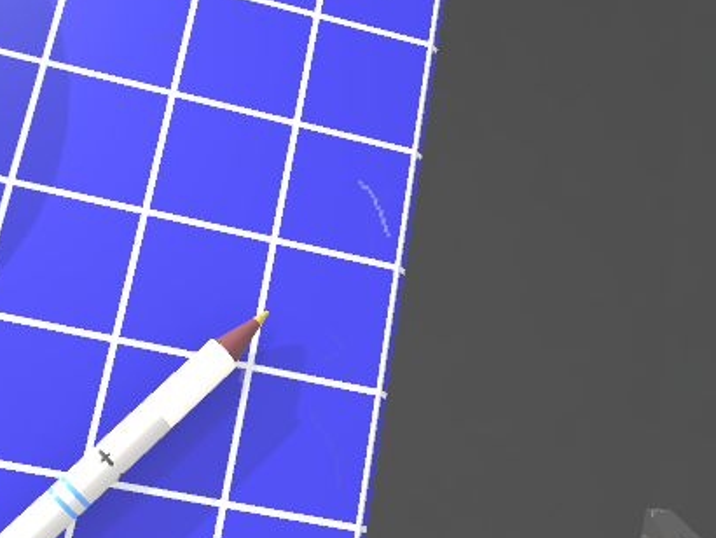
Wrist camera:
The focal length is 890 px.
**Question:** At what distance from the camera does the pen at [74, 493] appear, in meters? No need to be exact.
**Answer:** about 0.15 m

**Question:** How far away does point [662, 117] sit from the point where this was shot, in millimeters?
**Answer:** about 1108 mm

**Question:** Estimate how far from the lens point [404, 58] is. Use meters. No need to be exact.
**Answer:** about 0.20 m

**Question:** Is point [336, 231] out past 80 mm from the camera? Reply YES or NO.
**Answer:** YES

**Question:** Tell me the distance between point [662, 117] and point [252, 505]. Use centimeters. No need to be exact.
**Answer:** about 104 cm

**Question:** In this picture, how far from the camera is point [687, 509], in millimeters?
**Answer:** about 985 mm

